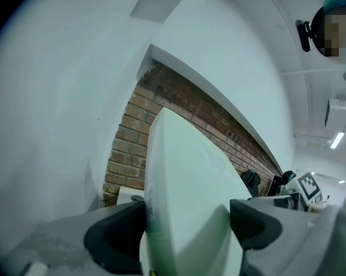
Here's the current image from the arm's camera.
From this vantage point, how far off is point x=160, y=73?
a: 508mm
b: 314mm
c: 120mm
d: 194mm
a
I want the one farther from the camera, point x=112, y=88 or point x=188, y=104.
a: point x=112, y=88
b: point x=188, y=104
b
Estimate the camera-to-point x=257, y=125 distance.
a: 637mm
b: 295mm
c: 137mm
a
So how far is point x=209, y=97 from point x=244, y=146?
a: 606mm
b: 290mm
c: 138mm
a
